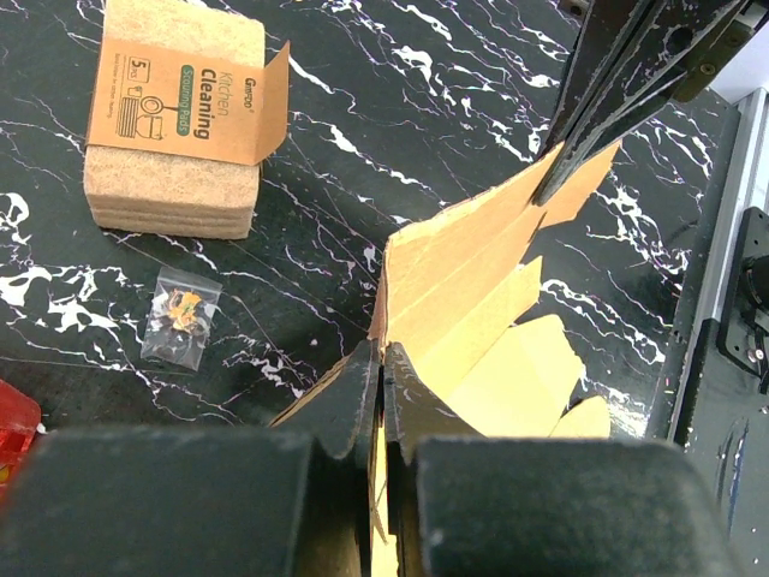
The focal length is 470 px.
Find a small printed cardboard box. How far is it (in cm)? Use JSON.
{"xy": [190, 107], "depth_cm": 29.6}
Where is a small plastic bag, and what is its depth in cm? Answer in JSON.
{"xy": [185, 299], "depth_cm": 30.6}
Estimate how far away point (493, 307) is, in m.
0.359
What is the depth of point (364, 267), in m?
0.363
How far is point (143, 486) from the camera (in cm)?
3.2
